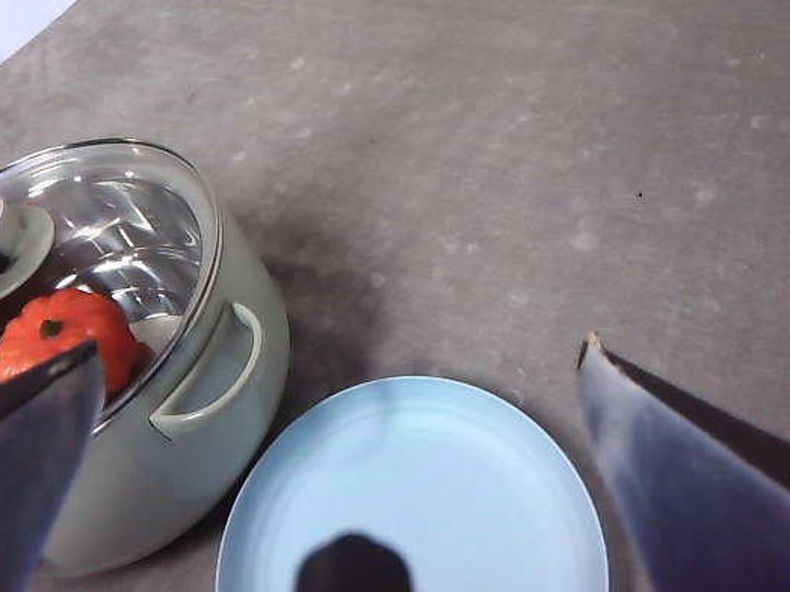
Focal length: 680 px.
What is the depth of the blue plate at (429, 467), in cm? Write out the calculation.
Actual size ≈ 18.6 cm
Edges: (245, 484), (582, 484)
Size in the image = 582 - 245 = 337 px
Distance from the camera = focal length · actual size / size in the image = 680 · 18.6 / 337 = 37.5 cm
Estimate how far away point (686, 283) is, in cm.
43.0
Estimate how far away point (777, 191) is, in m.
0.456
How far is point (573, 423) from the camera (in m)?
0.393
